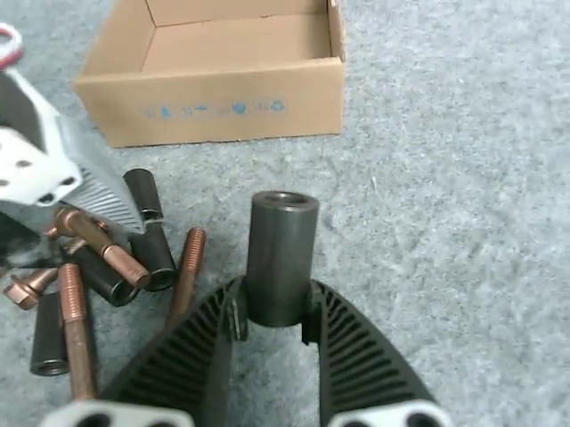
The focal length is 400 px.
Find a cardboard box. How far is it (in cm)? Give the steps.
Position in the image: (214, 80)
Endpoints: (79, 73), (344, 73)
Span in the image = 344 − 79 = 265 px
Real span ≈ 14.8 cm
Distance from the camera = focal length × real span ÷ span in the image = 400 × 14.8 ÷ 265 = 22.3 cm
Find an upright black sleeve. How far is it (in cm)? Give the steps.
Position in the image: (281, 253)
Endpoints: (247, 256), (312, 263)
Span in the image = √((312 − 247)² + (263 − 256)²) = 65 px
Real span ≈ 1.8 cm
Distance from the camera = focal length × real span ÷ span in the image = 400 × 1.8 ÷ 65 = 11.1 cm
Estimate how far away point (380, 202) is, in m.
0.219
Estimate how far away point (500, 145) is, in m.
0.235
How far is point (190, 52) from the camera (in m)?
0.313
